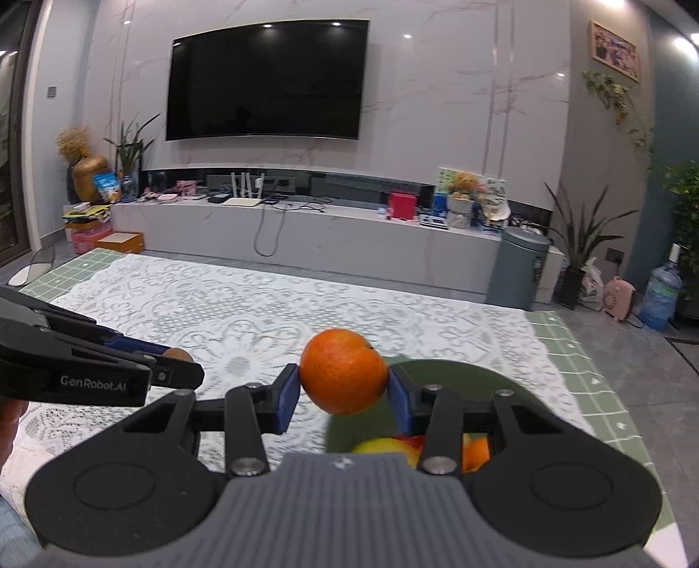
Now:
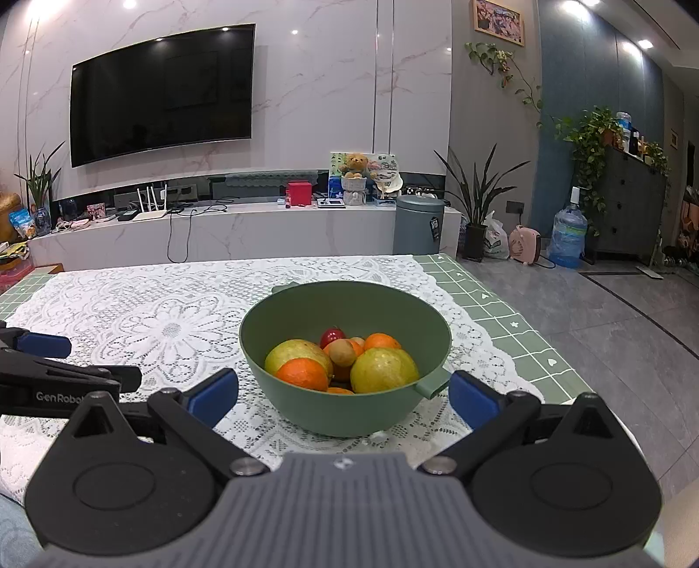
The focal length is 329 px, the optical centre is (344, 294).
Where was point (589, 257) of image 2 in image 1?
[677, 322]
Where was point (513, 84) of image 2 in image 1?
[628, 123]
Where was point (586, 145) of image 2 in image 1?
[690, 200]
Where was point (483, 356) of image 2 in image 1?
hidden
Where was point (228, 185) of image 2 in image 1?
[328, 183]
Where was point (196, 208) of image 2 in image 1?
[292, 202]
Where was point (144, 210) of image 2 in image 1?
[237, 195]
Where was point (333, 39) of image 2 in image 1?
[450, 48]
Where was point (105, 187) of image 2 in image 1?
[198, 165]
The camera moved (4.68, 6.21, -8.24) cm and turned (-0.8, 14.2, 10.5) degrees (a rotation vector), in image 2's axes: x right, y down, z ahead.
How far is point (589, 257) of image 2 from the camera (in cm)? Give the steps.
Match in image 1: (677, 322)
Lens distortion: too large to triangulate
Depth: about 208.0 cm
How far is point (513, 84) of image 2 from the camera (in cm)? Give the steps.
Match in image 1: (628, 123)
Lens distortion: too large to triangulate
Depth: about 172.3 cm
